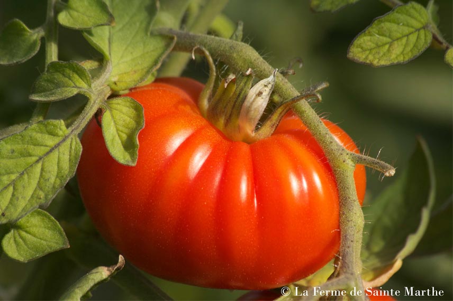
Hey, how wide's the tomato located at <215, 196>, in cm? 8.2 centimetres
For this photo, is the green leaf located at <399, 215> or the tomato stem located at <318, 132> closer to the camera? the tomato stem
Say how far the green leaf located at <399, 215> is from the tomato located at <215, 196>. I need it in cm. 12.1 centimetres
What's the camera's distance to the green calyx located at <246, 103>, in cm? 30.0 centimetres
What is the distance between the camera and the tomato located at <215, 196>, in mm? 284 millimetres
